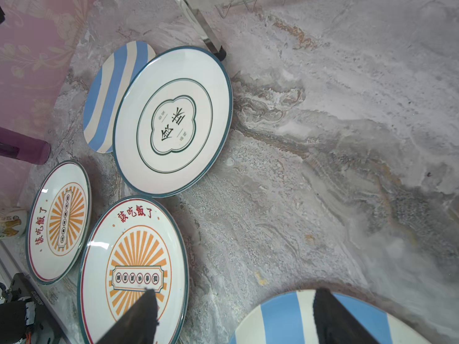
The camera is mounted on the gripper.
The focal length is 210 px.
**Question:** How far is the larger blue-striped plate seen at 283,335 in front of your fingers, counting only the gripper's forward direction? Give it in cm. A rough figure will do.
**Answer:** 5 cm forward.

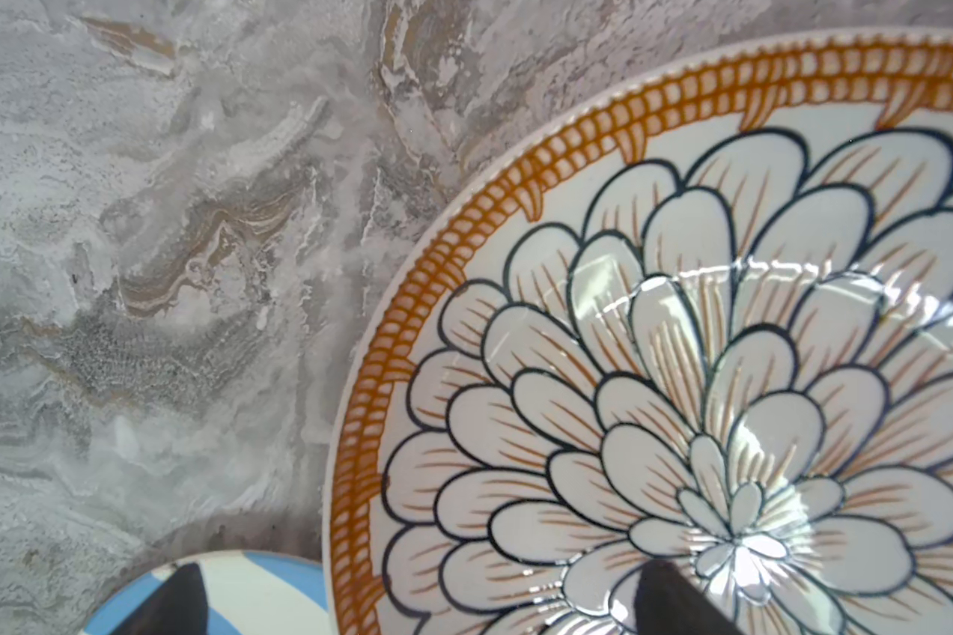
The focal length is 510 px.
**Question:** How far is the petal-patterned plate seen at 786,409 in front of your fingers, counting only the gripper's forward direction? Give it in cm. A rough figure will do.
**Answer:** 4 cm forward.

